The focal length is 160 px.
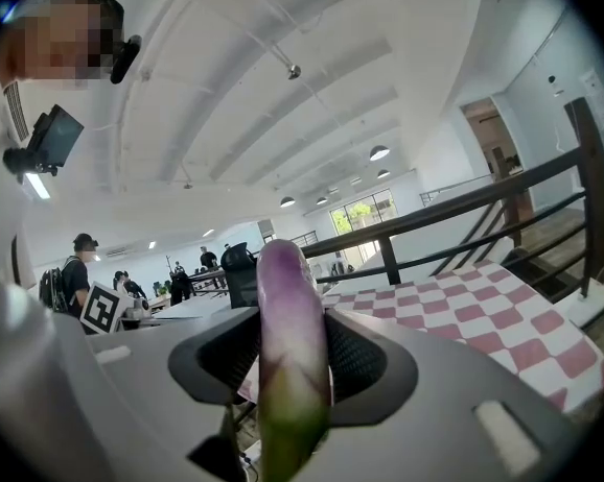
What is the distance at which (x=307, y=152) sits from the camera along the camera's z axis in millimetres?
4678

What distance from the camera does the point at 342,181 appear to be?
623.6 cm

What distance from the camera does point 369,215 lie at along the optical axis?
581.4 cm

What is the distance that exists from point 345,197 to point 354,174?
3.378 ft

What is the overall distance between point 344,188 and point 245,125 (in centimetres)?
446.3

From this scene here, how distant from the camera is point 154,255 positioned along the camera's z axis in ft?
14.165

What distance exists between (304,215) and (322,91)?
15.379 ft

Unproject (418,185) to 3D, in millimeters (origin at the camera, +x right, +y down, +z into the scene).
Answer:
(4139, -1929, 4769)

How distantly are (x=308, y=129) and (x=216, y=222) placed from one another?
389.9cm

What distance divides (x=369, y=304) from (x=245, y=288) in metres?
0.815

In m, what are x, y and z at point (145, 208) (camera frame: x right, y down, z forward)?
(-4.303, -0.878, 3.200)

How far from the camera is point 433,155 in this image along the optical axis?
304.4 cm

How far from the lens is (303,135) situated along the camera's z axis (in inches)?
155.80

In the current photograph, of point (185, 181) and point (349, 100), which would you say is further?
point (185, 181)

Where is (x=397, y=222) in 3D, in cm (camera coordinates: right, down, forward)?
(45.7, -8.4, 69.8)

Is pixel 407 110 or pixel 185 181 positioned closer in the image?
pixel 407 110

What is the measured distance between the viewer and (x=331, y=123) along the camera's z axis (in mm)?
3724

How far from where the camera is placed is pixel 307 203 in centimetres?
680.9

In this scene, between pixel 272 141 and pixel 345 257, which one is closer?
pixel 272 141

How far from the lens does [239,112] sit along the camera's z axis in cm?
251.9

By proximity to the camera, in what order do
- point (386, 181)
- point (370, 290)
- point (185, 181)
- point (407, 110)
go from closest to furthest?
point (370, 290) → point (407, 110) → point (185, 181) → point (386, 181)

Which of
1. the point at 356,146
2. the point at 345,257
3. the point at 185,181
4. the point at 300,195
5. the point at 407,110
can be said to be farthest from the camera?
the point at 345,257

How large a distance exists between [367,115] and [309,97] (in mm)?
1952
